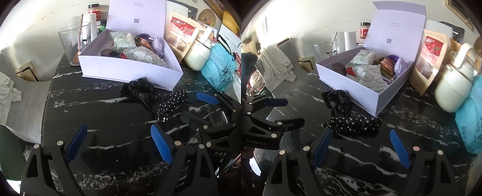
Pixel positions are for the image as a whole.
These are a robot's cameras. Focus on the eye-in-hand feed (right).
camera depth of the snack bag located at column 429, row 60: 16.2 centimetres
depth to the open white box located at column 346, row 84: 18.4 centimetres
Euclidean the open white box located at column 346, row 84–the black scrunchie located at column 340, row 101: 4.0 centimetres
